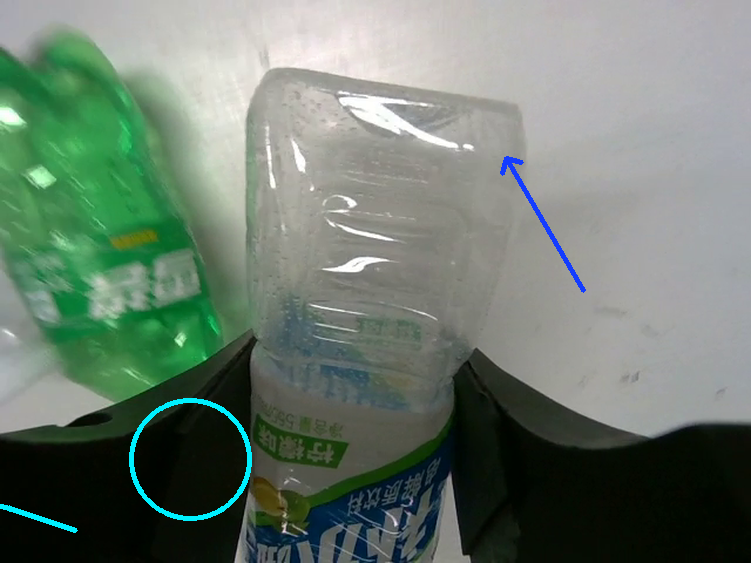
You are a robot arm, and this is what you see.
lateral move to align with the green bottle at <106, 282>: Left 7.6 centimetres
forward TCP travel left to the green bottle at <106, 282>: 0.8 centimetres
